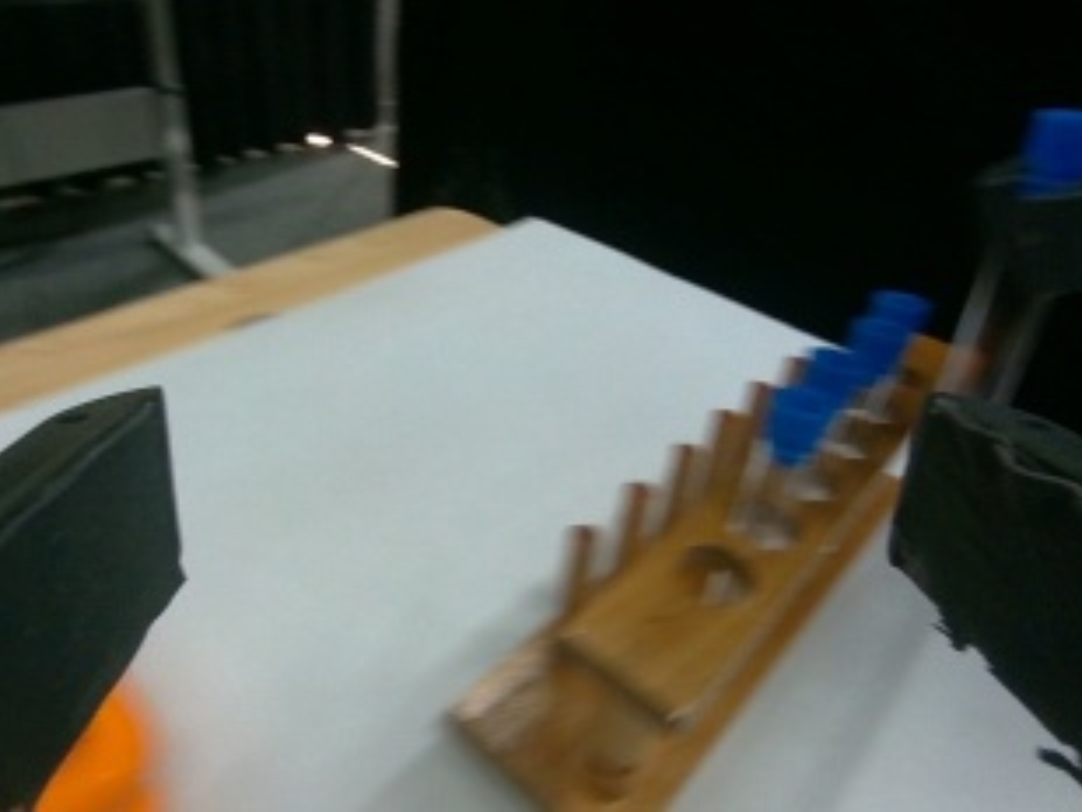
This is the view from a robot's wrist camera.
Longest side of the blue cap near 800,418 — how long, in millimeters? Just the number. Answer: 23
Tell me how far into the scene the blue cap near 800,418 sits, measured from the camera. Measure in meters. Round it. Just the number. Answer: 0.21
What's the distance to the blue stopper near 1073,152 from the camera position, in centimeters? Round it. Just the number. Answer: 17
